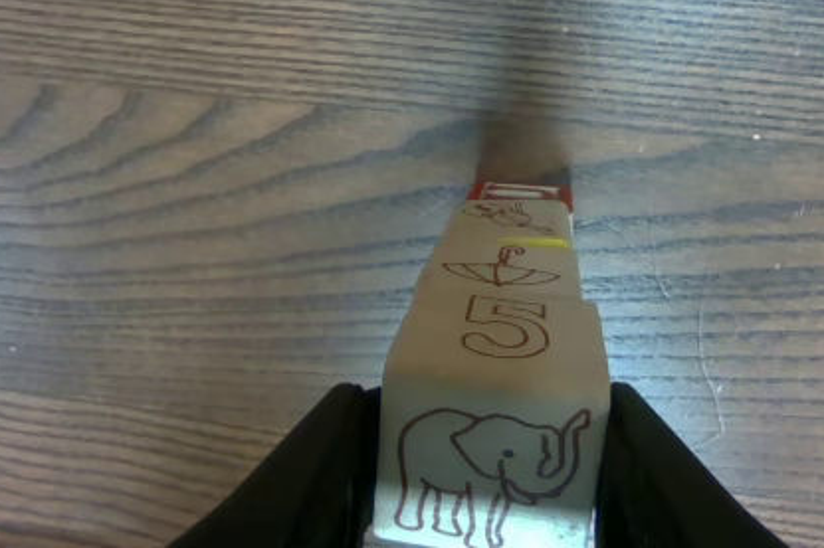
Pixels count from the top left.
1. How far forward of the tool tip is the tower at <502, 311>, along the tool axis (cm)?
1.6 cm
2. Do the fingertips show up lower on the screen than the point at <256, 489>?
no
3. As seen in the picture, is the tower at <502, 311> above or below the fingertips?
above
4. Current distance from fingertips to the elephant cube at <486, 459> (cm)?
1.1 cm
